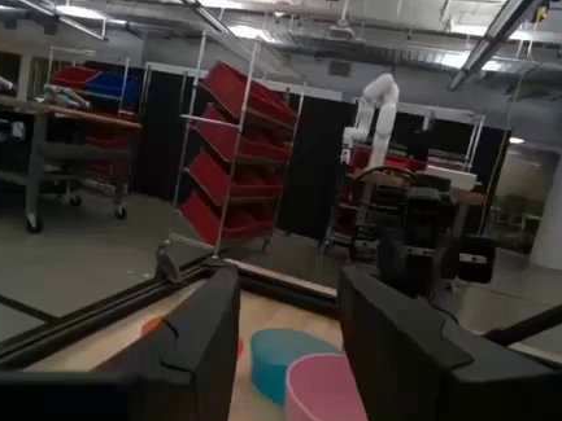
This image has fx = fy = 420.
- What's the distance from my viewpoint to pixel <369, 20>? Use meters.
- I'd estimate 4.35 m.
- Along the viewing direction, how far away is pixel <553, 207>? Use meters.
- Pixel <553, 207> sits about 5.09 m away.
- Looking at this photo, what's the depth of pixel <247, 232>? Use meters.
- 3.50 m, roughly.
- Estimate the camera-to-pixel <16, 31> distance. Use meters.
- Pixel <16, 31> sits about 5.41 m away.
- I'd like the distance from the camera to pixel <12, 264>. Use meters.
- Roughly 2.51 m from the viewpoint.
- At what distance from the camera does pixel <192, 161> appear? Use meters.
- Looks like 3.31 m.
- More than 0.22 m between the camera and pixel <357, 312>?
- No
